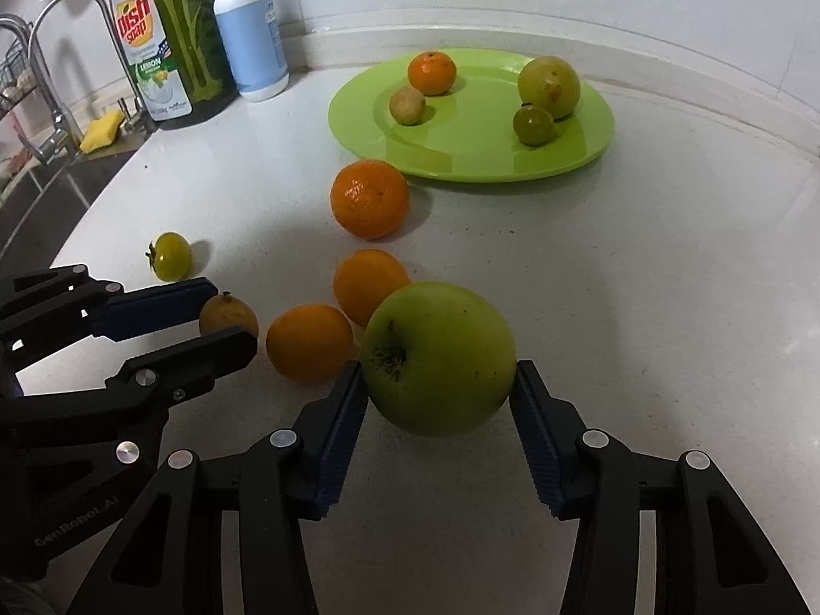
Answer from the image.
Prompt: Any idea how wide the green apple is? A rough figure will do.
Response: 0.05m.

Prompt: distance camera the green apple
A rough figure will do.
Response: 0.10m.

